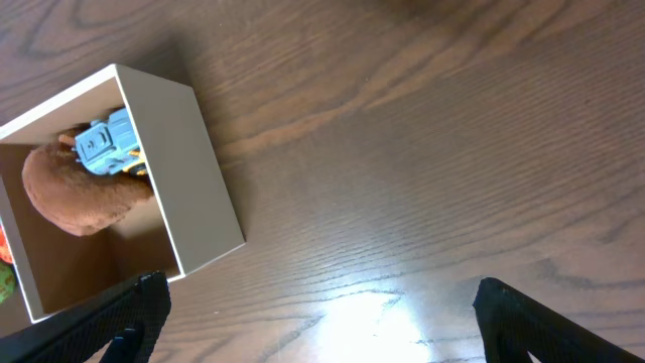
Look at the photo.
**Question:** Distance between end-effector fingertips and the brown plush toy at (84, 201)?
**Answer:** 32.8 cm.

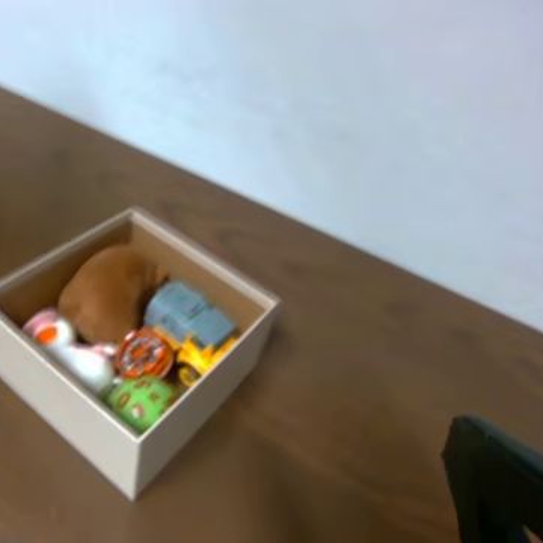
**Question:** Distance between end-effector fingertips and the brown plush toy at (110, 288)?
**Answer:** 37.7 cm.

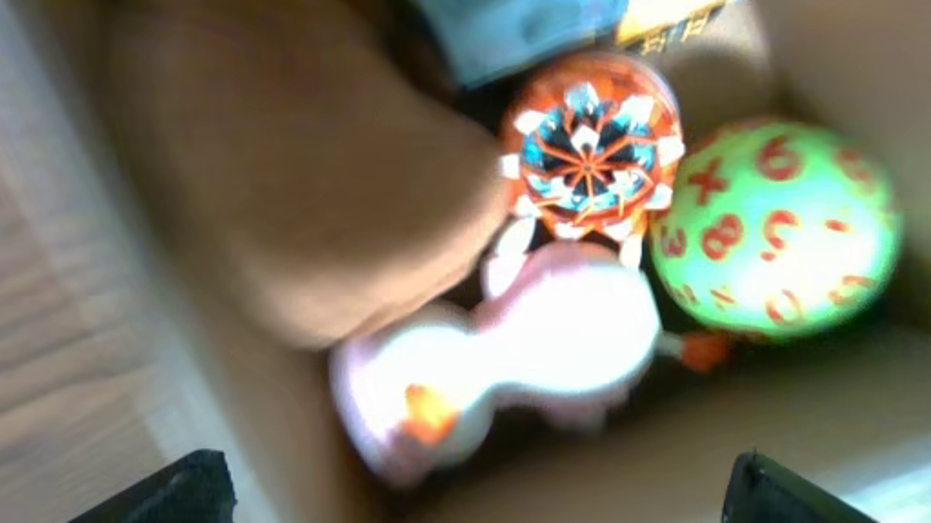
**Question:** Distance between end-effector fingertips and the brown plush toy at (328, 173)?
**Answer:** 8.0 cm.

